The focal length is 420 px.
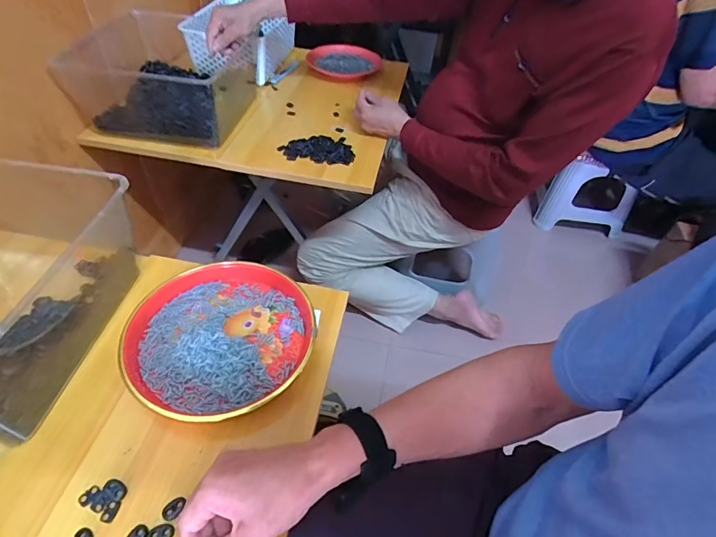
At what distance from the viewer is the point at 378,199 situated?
92.3cm

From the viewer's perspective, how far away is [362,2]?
76.7cm

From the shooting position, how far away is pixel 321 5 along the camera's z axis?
0.815 metres

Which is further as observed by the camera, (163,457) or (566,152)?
(566,152)

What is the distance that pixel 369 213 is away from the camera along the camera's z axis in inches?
35.87

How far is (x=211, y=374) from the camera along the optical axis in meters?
0.469

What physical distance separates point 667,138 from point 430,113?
55.4cm

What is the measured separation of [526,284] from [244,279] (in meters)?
0.904

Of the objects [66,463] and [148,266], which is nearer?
[66,463]

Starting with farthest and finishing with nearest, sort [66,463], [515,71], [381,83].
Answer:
[381,83], [515,71], [66,463]

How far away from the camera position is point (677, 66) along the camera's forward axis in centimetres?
76.1

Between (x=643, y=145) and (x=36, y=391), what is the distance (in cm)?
118.0

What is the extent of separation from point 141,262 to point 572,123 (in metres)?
0.635

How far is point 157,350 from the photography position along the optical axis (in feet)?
1.610

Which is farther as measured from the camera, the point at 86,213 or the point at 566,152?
the point at 86,213

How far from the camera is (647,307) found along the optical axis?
287mm

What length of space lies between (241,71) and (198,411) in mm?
706

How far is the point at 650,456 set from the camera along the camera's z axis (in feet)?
0.813

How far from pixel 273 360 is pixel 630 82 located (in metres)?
0.556

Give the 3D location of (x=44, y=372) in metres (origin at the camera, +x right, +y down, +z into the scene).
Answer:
(-0.323, 0.107, 0.429)

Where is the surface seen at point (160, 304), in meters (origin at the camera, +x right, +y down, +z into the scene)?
(-0.253, 0.046, 0.532)

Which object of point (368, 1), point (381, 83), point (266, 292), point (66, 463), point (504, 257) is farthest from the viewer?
point (504, 257)

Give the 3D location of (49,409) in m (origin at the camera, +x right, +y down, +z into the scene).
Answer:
(-0.324, 0.148, 0.437)
